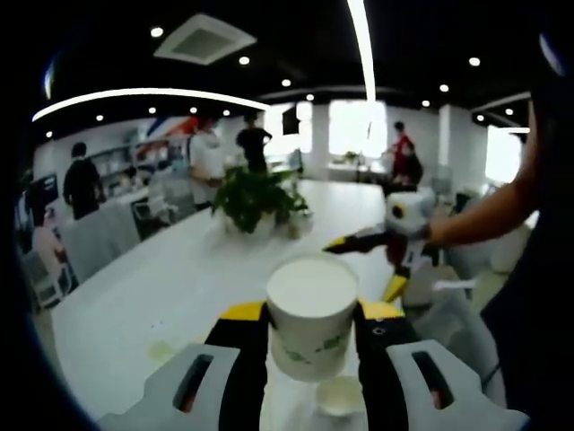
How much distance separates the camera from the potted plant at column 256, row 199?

Maybe 0.68 meters.

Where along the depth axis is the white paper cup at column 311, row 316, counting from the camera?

Looks like 0.08 meters.

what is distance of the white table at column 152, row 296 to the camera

Close to 0.43 meters.

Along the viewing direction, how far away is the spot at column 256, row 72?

Roughly 3.04 meters.

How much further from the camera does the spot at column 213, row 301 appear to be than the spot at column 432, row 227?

Around 0.17 meters deeper.

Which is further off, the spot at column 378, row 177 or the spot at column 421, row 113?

Looks like the spot at column 421, row 113.

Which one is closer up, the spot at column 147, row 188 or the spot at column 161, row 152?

The spot at column 147, row 188 is closest.

